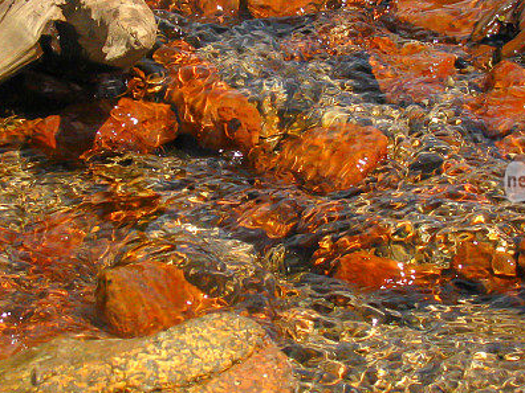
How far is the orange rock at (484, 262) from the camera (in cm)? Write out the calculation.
Edge pixels: (451, 262), (516, 262)
Actual span ≈ 25.5 cm
Span in pixels = 516 - 451 = 65 px
Focal length ≈ 790 px
Depth = focal length · actual span / span in pixels = 790 · 25.5 / 65 = 309.9 cm
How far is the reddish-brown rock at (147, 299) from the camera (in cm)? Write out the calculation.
Edge pixels: (97, 301), (210, 302)
Actual span ≈ 40.3 cm
Span in pixels = √((210 - 97)² + (302 - 301)²) = 113 px
Depth = focal length · actual span / span in pixels = 790 · 40.3 / 113 = 281.7 cm
